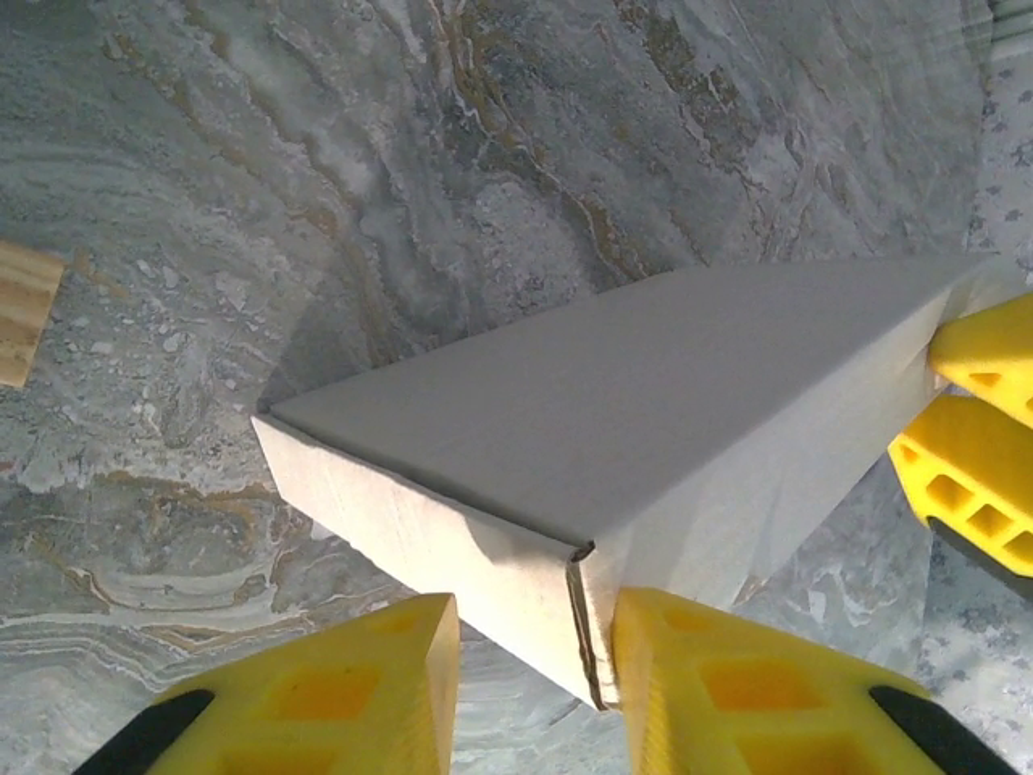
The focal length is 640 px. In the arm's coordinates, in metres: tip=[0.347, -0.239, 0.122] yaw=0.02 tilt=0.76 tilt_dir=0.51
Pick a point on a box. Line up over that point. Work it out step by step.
Box: at (646, 404)
Going straight down, the gripper lands at: (509, 613)
Gap right in the image ≈ 0.044 m
Gap up in the image ≈ 0.028 m
Image right, in the arm's axes = (cos(yaw), sin(yaw)) = (cos(0.02), sin(0.02)) = (1.000, 0.020)
Image up, in the arm's axes = (-sin(yaw), cos(yaw)) = (-0.020, 1.000)
Move = gap right × image right + gap up × image up = 0.044 × (1.000, 0.020) + 0.028 × (-0.020, 1.000) = (0.043, 0.029) m
Target = tip + move = (0.347, -0.239) + (0.043, 0.029) = (0.390, -0.210) m
Length of the move = √(0.043² + 0.029²) = 0.052 m
Lined up before the move (within 0.02 m)? 0.052 ≥ 0.02, so no
